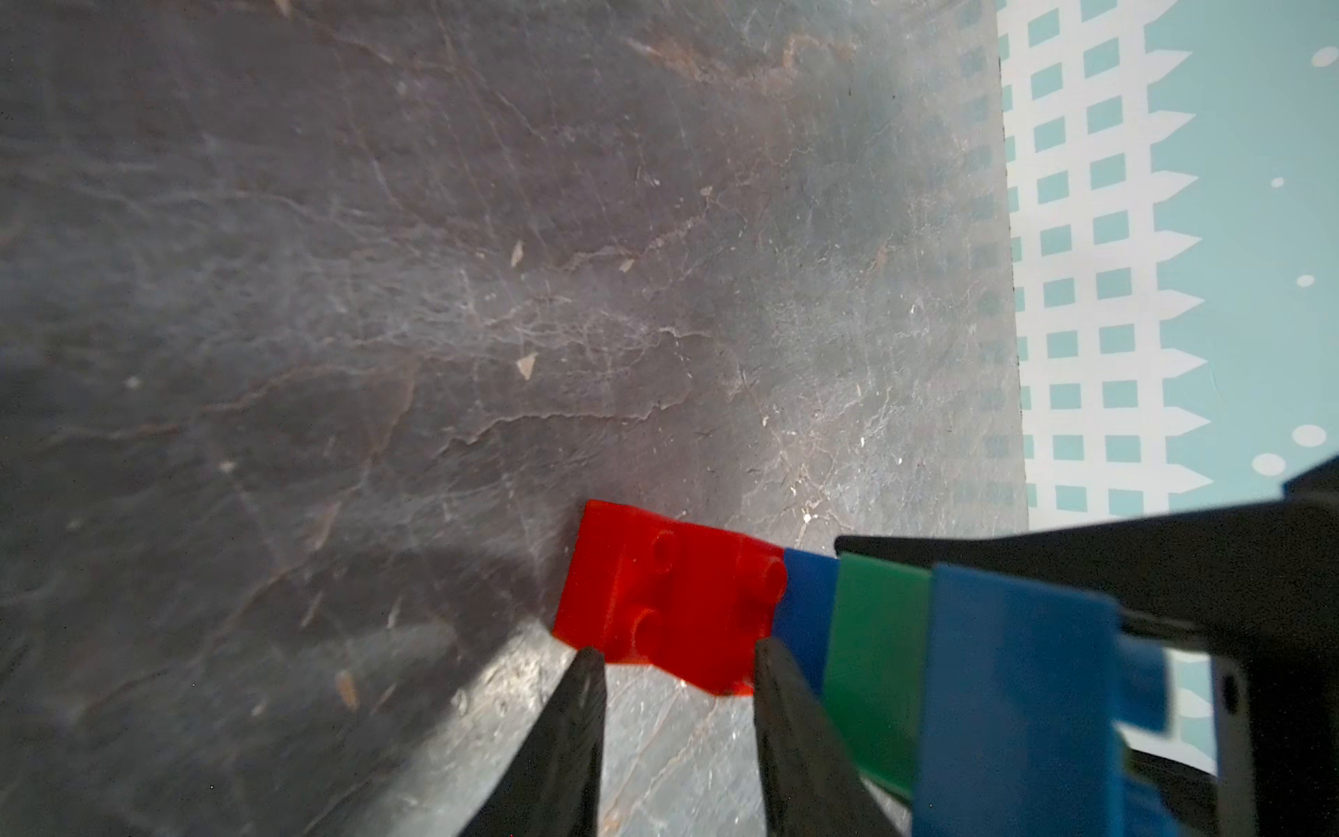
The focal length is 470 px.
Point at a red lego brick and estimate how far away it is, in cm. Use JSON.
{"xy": [671, 594], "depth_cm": 11.1}
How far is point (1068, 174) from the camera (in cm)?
56.3
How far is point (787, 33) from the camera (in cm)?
20.4
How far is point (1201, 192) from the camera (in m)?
0.49
